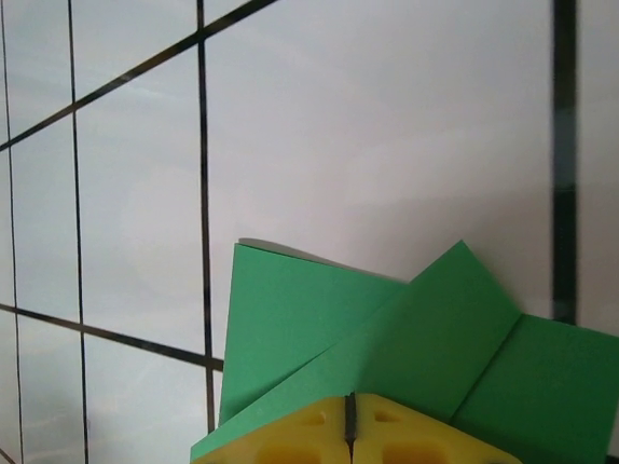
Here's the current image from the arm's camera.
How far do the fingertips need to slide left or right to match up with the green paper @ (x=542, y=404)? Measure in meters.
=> 0.032 meters right
